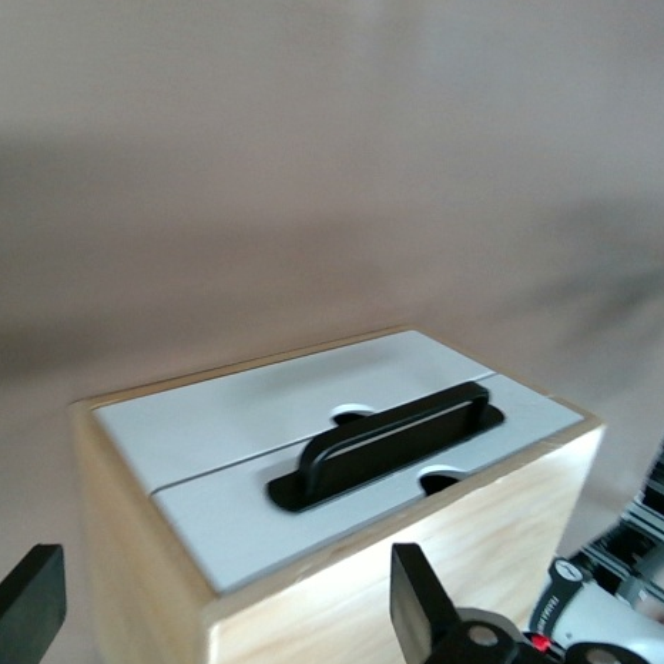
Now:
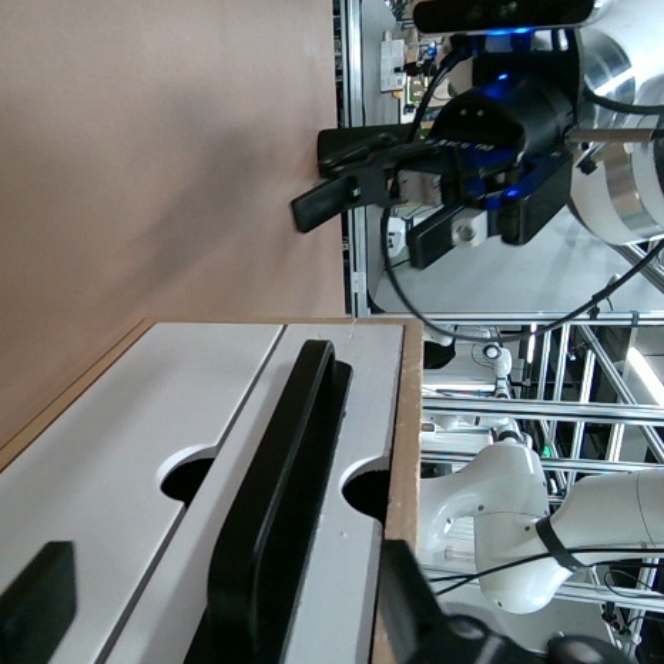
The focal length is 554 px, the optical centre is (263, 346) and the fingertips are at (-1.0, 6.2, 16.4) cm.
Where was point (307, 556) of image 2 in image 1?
[367, 482]
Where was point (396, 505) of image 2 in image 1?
[443, 494]
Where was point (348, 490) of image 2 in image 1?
[428, 477]
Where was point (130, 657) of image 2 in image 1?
[261, 464]
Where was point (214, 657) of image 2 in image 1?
[292, 485]
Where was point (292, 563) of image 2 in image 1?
[355, 479]
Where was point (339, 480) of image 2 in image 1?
[424, 468]
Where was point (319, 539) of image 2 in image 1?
[384, 482]
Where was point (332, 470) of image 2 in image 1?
[426, 461]
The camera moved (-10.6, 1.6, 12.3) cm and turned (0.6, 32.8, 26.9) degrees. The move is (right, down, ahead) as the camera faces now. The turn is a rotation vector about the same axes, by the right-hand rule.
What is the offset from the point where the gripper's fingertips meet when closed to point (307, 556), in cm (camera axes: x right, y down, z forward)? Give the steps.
Same point in image 1: (367, 482)
Lens distortion: small
With the camera's turn undone = (367, 482) rotated by (-0.6, -32.8, -26.9) degrees = (106, 504)
Parallax in x = 106 - 307 = -201 px
Pixels from centre = 106 - 263 = -157 px
Depth = (focal length * move right - pixels from centre * move ahead) / parallax = (554 * (-10.6) - (-157) * 12.3) / (-201) = (-5872.4 - (-1931.1)) / (-201) = -3941.3 / (-201) = 19.6 cm
Right of the camera = (x - centre x) * depth / focal length = (307 - 263) * 19.6 / 554 = 1.6 cm
Down from the camera = (y - centre y) * depth / focal length = (556 - 346) * 19.6 / 554 = 7.4 cm
From the fingertips = (right, down, depth) - fingertips = (1.6, 7.4, 19.6) - (-1.0, 6.2, 16.4) = (2.6, 1.2, 3.2) cm
Between the fingers? no
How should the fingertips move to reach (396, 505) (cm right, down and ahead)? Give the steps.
Same point in image 1: (443, 494)
Lens distortion: small
With the camera's turn undone = (443, 494) rotated by (-0.6, -32.8, -26.9) degrees = (176, 473)
Parallax in x = 176 - 396 = -220 px
Pixels from centre = 176 - 263 = -87 px
Depth = (focal length * move right - pixels from centre * move ahead) / parallax = (554 * (-10.6) - (-87) * 12.3) / (-220) = (-5872.4 - (-1070.1)) / (-220) = -4802.3 / (-220) = 21.8 cm
Right of the camera = (x - centre x) * depth / focal length = (396 - 263) * 21.8 / 554 = 5.2 cm
Down from the camera = (y - centre y) * depth / focal length = (505 - 346) * 21.8 / 554 = 6.3 cm
From the fingertips = (right, down, depth) - fingertips = (5.2, 6.3, 21.8) - (-1.0, 6.2, 16.4) = (6.2, 0.1, 5.4) cm
Between the fingers? no
